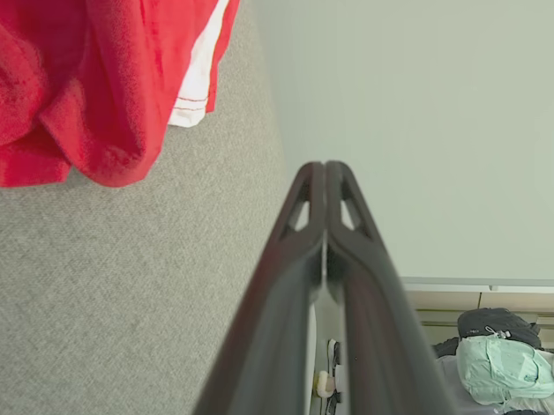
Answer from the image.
In this picture, how far from the camera is the spot at pixel (77, 90) (centimeters)? Roughly is fine.
=> That's 13 cm.
How much distance separates the camera from the spot at pixel (217, 3) (centimeters)? Roughly is fine.
=> That's 18 cm.
Please determine whether the spot at pixel (441, 79) is closer to the camera than the spot at pixel (551, 262).
=> yes
Determine whether the spot at pixel (368, 154) or the spot at pixel (456, 268) is closer to the camera.
=> That would be the spot at pixel (368, 154).
Range to the spot at pixel (103, 129) (centimeters)? Roughly is fine.
=> Looks like 14 cm.
In three-dimensional space, how far apart are the spot at pixel (368, 154) and the spot at pixel (77, 90) (centimeters)? Roughly is fine.
=> Roughly 73 cm in a straight line.
Straight-line distance, the spot at pixel (456, 268) to the spot at pixel (441, 79) (centimeters)? Roughly is fine.
=> I get 46 cm.
